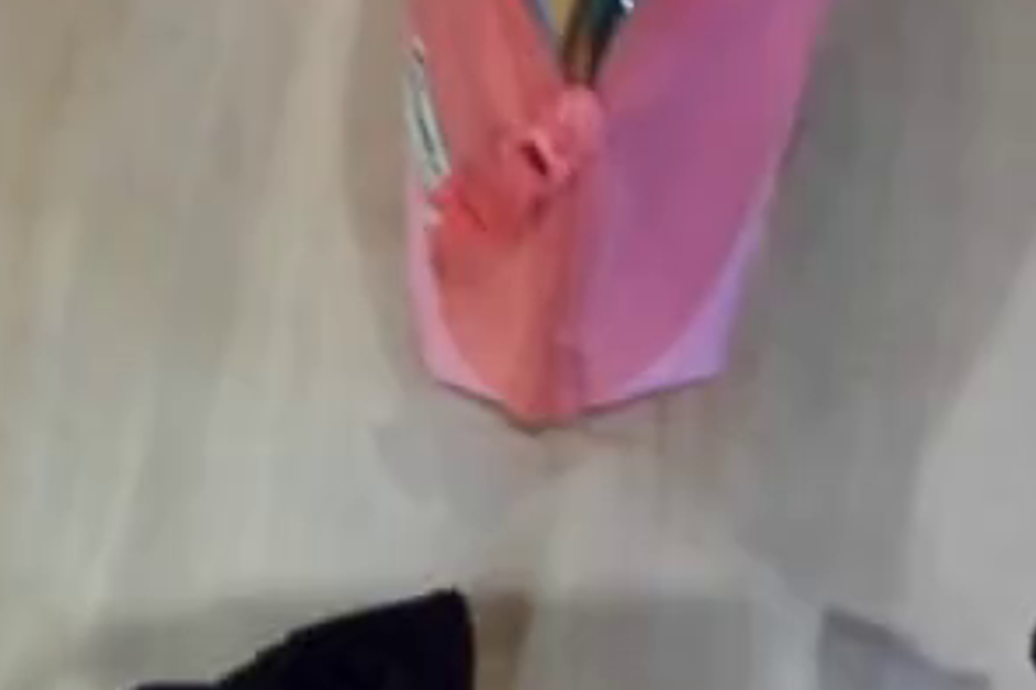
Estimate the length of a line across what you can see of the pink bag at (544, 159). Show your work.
True size ≈ 8.8 cm
Endpoints: (414, 159), (778, 159)
Apparent size = 778 - 414 = 364 px
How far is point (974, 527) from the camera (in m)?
0.33
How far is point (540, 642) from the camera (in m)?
0.33
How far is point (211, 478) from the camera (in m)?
0.33
